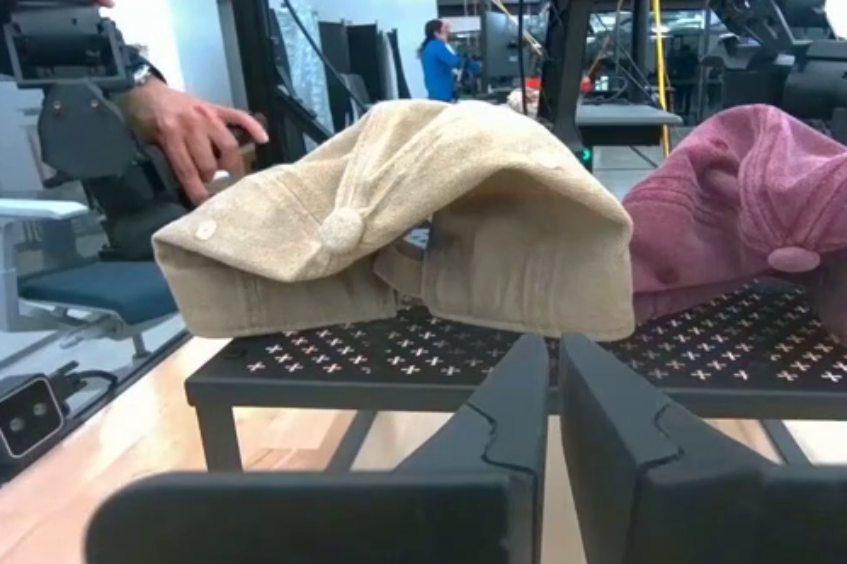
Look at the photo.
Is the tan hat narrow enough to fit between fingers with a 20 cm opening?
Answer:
Yes.
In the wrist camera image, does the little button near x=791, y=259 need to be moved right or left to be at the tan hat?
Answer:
Left.
